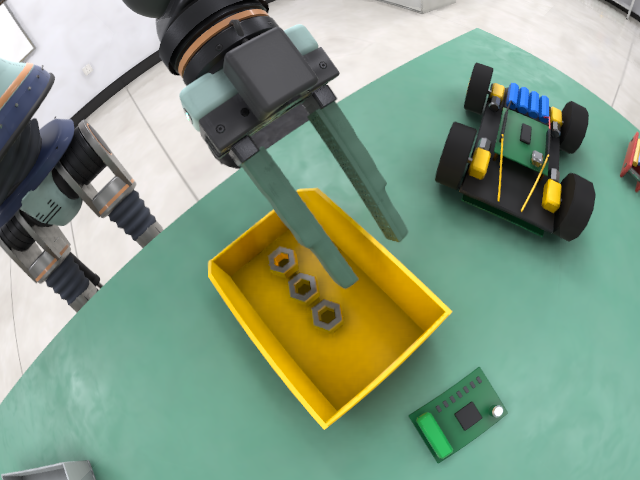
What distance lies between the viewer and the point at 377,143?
329mm

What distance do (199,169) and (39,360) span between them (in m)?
1.35

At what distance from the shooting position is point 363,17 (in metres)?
2.07

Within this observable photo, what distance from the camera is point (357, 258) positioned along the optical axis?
0.817 ft

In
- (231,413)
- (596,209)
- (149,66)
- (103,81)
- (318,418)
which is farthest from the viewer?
(149,66)

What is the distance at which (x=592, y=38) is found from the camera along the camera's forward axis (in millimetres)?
1775

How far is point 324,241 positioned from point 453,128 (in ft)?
0.55

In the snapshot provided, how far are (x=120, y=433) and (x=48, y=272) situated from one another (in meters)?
0.54

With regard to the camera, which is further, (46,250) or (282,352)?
(46,250)

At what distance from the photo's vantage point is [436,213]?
0.914 ft

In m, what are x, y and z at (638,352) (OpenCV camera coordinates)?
(0.323, 0.114, 0.172)

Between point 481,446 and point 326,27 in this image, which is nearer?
point 481,446

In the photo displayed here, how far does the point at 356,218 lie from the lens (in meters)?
0.29

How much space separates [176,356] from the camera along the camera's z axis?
0.25m

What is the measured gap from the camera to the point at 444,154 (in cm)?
24.5

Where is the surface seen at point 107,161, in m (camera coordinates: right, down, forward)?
(-0.462, -0.171, 0.538)

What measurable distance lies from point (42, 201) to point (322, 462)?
26.87 inches

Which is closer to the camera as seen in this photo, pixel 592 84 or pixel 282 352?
pixel 282 352

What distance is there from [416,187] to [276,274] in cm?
16.2

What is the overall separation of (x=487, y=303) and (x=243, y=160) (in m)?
0.22

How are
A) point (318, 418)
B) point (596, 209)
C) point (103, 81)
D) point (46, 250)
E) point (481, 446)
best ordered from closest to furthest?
point (318, 418) < point (481, 446) < point (596, 209) < point (46, 250) < point (103, 81)

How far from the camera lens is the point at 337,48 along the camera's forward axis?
1845 millimetres

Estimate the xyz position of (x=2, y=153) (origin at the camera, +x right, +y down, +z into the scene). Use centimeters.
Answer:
(-46.5, -12.7, 25.9)
